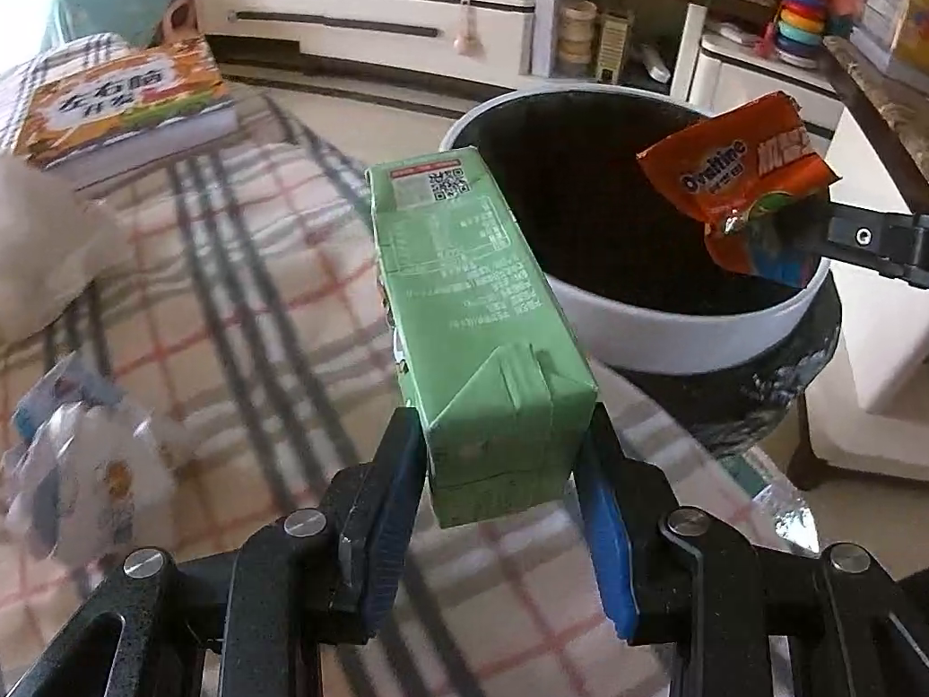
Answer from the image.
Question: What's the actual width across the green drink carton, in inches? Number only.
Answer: 1.3

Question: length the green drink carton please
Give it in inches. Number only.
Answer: 3.4

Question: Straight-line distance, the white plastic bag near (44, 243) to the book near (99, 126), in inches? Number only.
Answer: 6.3

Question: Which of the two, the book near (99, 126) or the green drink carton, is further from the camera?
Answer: book

